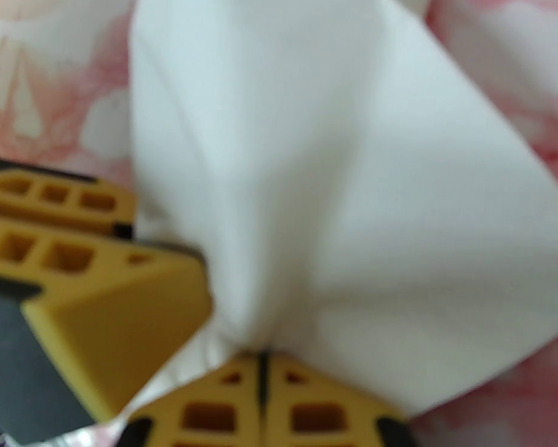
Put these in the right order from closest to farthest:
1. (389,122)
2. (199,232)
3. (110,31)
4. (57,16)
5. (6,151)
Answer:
(389,122) < (199,232) < (110,31) < (57,16) < (6,151)

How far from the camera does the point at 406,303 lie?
0.069 metres

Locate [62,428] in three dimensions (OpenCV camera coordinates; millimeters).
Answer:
(-45, 46, 67)

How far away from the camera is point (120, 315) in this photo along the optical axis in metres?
0.067

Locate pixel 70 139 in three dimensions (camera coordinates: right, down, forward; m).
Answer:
(-0.084, -0.032, 0.143)

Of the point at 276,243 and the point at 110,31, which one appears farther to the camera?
the point at 110,31

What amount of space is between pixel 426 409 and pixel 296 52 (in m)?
0.073

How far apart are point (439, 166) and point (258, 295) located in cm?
4.2

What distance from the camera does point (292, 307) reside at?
3.20 inches

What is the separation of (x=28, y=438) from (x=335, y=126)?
9.5 centimetres

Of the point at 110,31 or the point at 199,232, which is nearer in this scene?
the point at 199,232

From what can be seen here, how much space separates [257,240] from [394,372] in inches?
1.48

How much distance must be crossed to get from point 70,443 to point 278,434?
28.3cm

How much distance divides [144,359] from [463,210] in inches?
2.53

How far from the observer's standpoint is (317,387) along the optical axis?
0.076m

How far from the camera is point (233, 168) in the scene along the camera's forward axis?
0.073 metres

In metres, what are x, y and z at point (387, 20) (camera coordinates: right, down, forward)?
(0.018, -0.033, 0.059)

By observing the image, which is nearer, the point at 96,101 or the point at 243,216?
the point at 243,216

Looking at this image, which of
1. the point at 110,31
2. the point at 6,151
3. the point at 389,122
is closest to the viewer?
the point at 389,122

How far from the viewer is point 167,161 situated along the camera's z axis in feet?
0.293

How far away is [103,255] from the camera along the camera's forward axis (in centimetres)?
7.3

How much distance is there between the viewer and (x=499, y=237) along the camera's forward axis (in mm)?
58

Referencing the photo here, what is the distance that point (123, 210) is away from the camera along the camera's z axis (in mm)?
93
